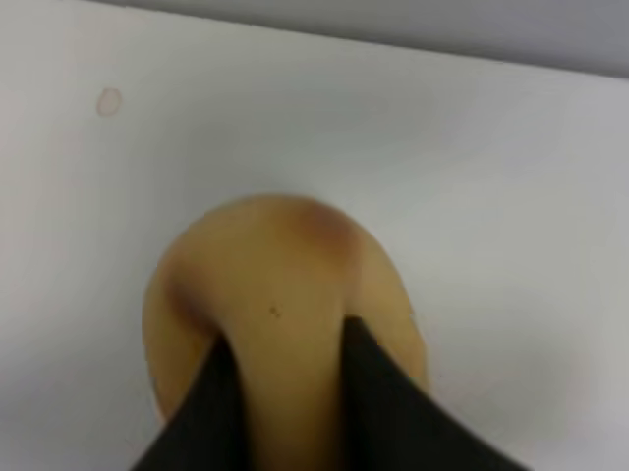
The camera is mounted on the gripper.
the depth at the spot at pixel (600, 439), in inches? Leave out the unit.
5.6
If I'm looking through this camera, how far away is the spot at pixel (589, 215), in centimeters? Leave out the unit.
16.2
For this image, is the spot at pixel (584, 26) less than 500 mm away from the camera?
yes
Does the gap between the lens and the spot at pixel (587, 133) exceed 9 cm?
yes
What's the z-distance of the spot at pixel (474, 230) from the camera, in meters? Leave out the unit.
0.163
